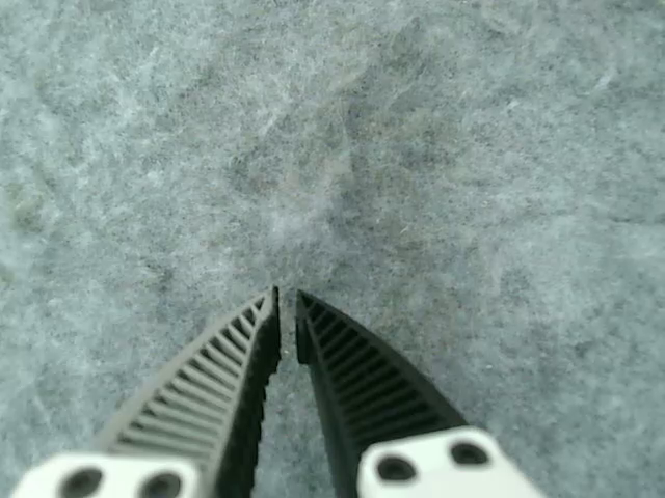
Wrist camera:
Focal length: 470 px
camera depth of the surface at column 619, row 220 = 0.15 metres
the surface at column 444, row 170-the surface at column 259, row 348 closer to camera = the surface at column 259, row 348
range to the surface at column 123, row 99 = 0.15 metres
the surface at column 391, row 117 distance to camera = 0.15 metres
the surface at column 382, row 305 range from camera = 0.14 metres
the surface at column 391, row 117–the surface at column 123, row 99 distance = 0.09 metres
depth reading for the surface at column 652, row 239 = 0.15 metres
